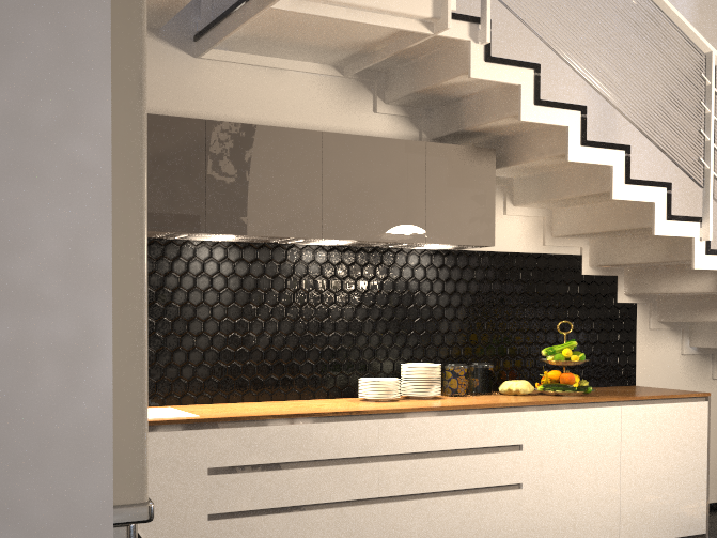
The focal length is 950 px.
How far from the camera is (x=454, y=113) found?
17.1 feet

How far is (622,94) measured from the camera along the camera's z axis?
4.86 m

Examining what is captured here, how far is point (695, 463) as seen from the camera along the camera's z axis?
5503 millimetres

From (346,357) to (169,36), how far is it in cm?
187

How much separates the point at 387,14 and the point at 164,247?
1523mm

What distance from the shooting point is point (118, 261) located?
0.64m

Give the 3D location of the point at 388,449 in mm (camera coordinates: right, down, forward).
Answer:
(145, 872, 4519)

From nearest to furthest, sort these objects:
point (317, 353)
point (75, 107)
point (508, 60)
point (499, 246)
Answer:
point (75, 107), point (508, 60), point (317, 353), point (499, 246)

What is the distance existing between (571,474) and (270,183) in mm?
2232

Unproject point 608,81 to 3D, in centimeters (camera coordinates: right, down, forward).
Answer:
(124, -92, 482)

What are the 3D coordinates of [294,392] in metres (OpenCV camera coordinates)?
(-0.34, 0.65, 4.94)

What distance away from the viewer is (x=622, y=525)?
205 inches

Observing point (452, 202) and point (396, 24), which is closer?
point (396, 24)

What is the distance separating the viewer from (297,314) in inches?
196

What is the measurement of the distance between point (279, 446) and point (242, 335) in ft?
2.55

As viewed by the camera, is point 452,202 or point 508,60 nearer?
point 508,60

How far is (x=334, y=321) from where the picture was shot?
508 cm

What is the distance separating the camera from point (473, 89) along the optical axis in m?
4.93

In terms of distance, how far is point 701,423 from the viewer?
5539 mm

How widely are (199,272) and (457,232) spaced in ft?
4.53

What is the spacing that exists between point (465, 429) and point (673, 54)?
222cm

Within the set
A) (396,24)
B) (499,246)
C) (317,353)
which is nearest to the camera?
(396,24)

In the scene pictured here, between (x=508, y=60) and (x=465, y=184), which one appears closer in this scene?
(x=508, y=60)
